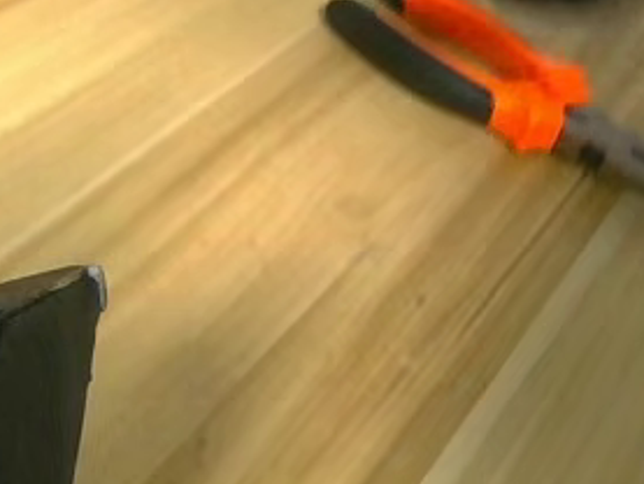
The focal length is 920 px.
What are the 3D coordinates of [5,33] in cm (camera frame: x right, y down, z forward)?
(-11.0, -7.3, 32.0)

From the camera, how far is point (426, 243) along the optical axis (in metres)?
0.301

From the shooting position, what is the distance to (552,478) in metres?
0.256

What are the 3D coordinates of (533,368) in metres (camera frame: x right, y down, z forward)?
(0.064, 0.038, 0.278)

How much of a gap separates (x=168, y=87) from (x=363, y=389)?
13.1cm

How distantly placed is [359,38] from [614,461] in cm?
18.2

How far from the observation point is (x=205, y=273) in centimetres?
27.5

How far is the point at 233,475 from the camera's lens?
23.8 cm

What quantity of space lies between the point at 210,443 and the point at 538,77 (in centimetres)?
18.6

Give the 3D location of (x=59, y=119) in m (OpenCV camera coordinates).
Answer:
(-0.086, -0.040, 0.301)

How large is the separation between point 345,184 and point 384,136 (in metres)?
0.031

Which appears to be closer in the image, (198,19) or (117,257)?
(117,257)

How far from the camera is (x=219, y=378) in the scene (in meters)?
0.254

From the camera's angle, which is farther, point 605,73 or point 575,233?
point 605,73

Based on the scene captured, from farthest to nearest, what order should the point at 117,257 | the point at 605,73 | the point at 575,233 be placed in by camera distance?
the point at 605,73 → the point at 575,233 → the point at 117,257

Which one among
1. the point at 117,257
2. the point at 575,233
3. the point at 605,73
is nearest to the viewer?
the point at 117,257

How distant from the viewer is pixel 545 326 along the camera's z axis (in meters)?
0.289

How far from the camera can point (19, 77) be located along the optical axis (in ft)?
1.013

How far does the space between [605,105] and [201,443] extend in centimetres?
22.0

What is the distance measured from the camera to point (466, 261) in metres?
0.301

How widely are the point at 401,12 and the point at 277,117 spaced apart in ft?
0.288

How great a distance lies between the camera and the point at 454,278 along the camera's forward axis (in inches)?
11.60
